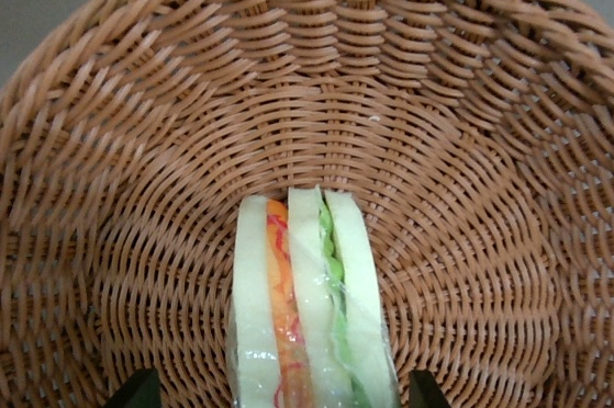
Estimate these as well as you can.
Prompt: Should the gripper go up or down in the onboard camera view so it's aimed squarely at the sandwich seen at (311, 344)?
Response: Up.

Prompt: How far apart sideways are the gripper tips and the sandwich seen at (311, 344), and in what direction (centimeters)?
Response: 1.0cm to the right.

